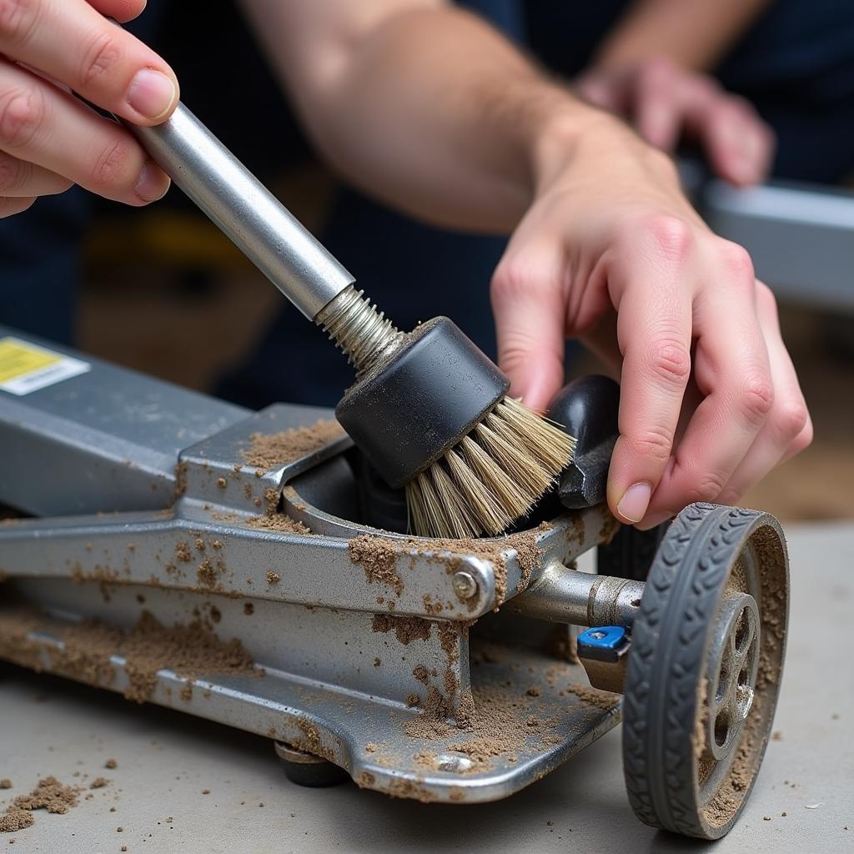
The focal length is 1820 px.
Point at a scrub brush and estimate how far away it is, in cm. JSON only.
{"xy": [396, 370], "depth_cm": 47.9}
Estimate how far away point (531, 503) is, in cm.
49.1
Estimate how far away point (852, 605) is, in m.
0.644
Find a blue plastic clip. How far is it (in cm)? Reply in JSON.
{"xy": [602, 642], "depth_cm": 46.0}
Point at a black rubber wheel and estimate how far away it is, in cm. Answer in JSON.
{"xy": [705, 668], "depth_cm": 43.3}
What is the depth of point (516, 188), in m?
0.681
